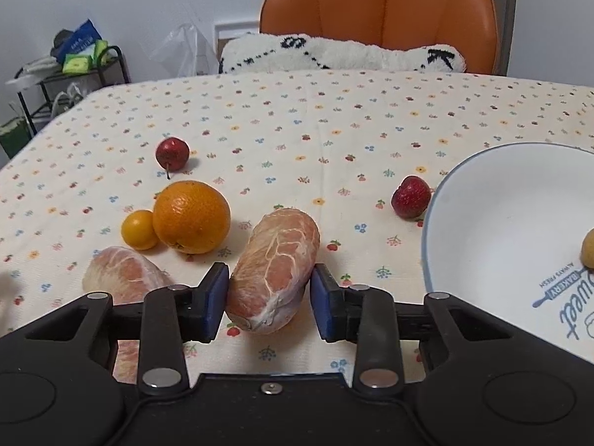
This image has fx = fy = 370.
Question: Which is farther away in this picture, the white bowl located at x=504, y=213 or the peeled pomelo segment located at x=272, y=269? Reply in plain English.
Answer: The white bowl sits farther back.

Question: What does the peeled pomelo segment located at x=272, y=269 measure across? Round it. Reply in plain English.
Answer: Best guess: 3cm.

Question: Say how far the peeled pomelo segment located at x=272, y=269 is from the white bowl located at x=504, y=213. Round it. Reply in plain English.
Answer: It comes to 15cm.

